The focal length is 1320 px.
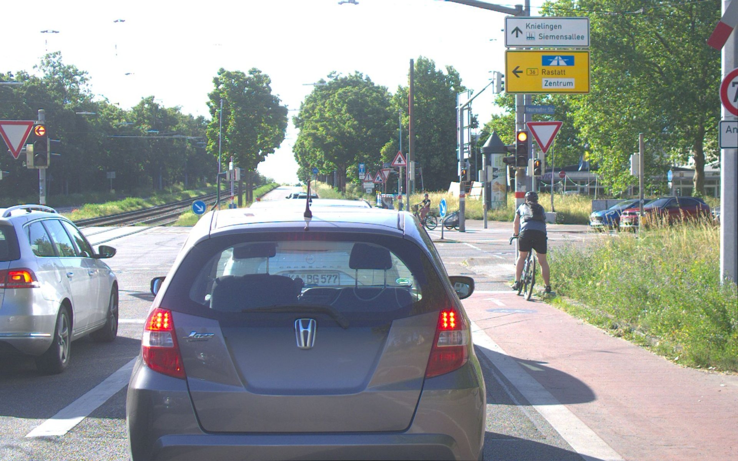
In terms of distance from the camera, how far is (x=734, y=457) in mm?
8178

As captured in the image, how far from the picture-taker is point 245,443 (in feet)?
18.7

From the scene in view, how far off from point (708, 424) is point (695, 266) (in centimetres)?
698

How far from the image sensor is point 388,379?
18.8ft

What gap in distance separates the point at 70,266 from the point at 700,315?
6.28 meters

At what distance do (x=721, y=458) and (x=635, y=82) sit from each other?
68.5 metres

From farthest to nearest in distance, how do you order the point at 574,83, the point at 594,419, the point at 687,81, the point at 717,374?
the point at 687,81, the point at 574,83, the point at 717,374, the point at 594,419

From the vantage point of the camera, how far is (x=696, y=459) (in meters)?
8.05

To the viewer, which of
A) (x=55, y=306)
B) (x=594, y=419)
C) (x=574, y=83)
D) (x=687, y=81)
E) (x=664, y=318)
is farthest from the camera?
(x=687, y=81)

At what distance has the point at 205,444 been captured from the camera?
572 centimetres

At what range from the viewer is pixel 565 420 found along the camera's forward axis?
31.3 ft

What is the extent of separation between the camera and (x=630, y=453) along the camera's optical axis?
819 centimetres

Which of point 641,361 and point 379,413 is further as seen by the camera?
point 641,361

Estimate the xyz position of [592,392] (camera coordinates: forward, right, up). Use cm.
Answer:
(1095, 187, -138)

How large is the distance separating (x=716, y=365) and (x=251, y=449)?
25.7 feet

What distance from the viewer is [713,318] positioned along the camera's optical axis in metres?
13.2

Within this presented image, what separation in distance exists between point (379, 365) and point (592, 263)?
14.1 meters

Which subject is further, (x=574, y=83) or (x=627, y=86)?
(x=627, y=86)

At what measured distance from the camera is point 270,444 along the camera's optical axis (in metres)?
5.71

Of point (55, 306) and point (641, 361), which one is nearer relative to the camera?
point (55, 306)

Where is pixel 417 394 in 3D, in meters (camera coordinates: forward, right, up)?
(5.75, 0.22, -0.73)

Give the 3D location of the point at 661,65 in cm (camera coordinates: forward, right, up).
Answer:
(7681, 1719, 932)

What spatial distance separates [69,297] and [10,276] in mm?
820
